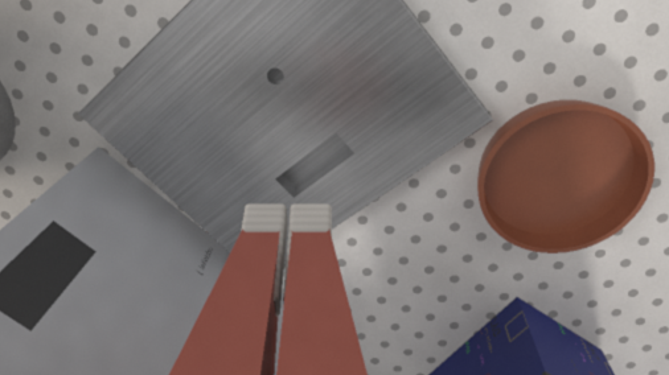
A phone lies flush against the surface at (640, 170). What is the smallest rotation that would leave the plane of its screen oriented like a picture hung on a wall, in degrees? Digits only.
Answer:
10
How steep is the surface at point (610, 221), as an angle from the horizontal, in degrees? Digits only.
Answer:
79
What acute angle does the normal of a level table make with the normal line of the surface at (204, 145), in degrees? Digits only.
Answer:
0
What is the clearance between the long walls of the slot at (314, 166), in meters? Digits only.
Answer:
0.009
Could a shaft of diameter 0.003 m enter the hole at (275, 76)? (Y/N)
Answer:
Y
